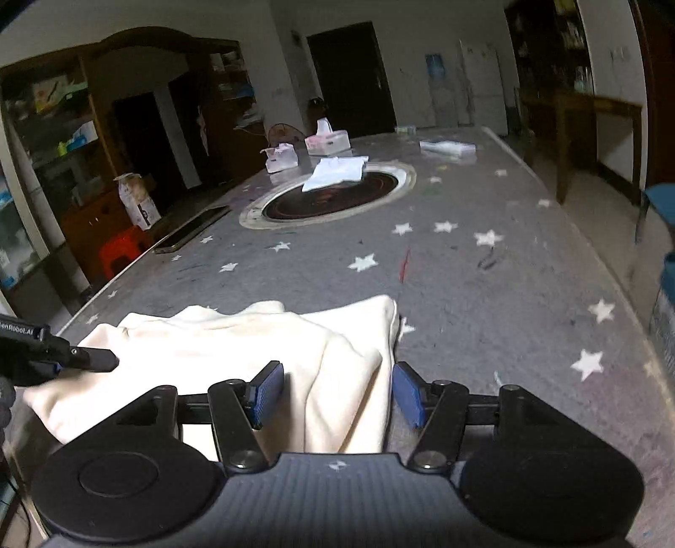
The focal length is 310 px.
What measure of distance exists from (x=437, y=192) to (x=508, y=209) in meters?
0.112

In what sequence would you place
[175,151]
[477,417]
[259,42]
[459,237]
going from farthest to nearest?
1. [175,151]
2. [259,42]
3. [459,237]
4. [477,417]

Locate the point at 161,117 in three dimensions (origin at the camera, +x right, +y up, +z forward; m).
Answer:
(-2.808, 2.795, 3.864)

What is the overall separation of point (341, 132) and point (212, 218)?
0.472 metres

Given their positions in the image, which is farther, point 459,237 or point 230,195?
point 230,195

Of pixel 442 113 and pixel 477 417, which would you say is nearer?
pixel 477 417

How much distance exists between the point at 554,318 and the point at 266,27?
186.42 inches

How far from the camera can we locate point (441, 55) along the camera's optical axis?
340.4 centimetres

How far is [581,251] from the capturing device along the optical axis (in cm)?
22.2

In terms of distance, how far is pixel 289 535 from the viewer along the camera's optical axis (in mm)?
35

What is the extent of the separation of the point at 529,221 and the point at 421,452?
0.317m

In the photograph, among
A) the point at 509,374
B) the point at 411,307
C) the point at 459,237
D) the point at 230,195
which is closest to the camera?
the point at 509,374

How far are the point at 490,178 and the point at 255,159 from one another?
13.032 ft

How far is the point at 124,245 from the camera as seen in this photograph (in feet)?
5.401

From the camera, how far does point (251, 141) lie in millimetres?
3722

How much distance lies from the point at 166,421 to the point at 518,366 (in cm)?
17.4

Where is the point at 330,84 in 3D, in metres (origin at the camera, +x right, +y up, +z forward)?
(-0.103, 3.186, 4.065)

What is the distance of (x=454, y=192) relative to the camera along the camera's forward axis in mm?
391

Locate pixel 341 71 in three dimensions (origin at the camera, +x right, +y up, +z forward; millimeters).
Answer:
(59, 3370, 3939)

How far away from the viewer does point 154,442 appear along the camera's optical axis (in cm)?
5.2

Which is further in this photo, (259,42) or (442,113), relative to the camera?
(442,113)

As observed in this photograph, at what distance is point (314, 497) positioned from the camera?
4.4 centimetres

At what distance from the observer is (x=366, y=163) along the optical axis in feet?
2.072
